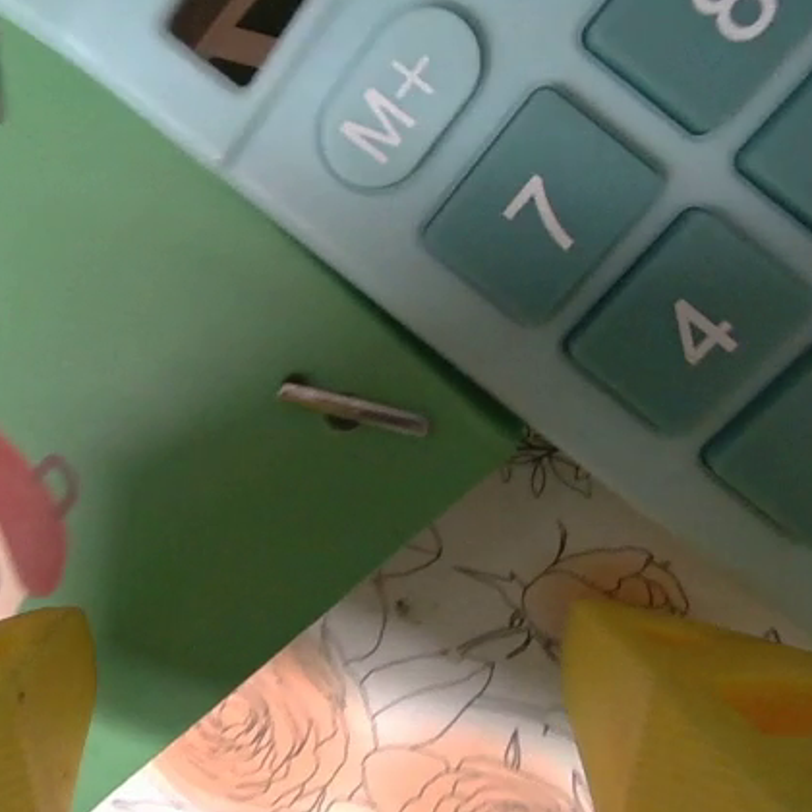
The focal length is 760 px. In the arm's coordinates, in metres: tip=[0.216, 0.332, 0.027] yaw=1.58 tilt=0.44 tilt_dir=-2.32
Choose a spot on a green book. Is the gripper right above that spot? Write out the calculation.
Green book: at (84, 333)
Where the gripper would land: (355, 596)
Gap right in the picture: about -0.028 m
Gap up in the picture: about 0.038 m
Picture right, in the arm's axes = (cos(yaw), sin(yaw)) = (cos(1.58), sin(1.58)) = (-0.009, 1.000)
Picture up, in the arm's axes = (-sin(yaw), cos(yaw)) = (-1.000, -0.009)
Move = gap right * picture right + gap up * picture up = -0.028 * (-0.009, 1.000) + 0.038 * (-1.000, -0.009) = (-0.038, -0.028) m
New position = tip + move = (0.216, 0.332) + (-0.038, -0.028) = (0.178, 0.304) m
Length of the move = sqrt((-0.038)^2 + (-0.028)^2) = 0.047 m
Lined up (within 0.02 m)? 0.047 >= 0.02, so no
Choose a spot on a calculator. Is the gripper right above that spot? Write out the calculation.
Calculator: at (623, 178)
Where the gripper would land: (355, 596)
Gap right in the picture: about 0.032 m
Gap up in the picture: about 0.054 m
Picture right, in the arm's axes = (cos(yaw), sin(yaw)) = (cos(1.58), sin(1.58)) = (-0.009, 1.000)
Picture up, in the arm's axes = (-sin(yaw), cos(yaw)) = (-1.000, -0.009)
Move = gap right * picture right + gap up * picture up = 0.032 * (-0.009, 1.000) + 0.054 * (-1.000, -0.009) = (-0.054, 0.032) m
New position = tip + move = (0.216, 0.332) + (-0.054, 0.032) = (0.162, 0.364) m
Length of the move = sqrt((-0.054)^2 + 0.032^2) = 0.063 m
Lined up (within 0.02 m)? 0.063 >= 0.02, so no
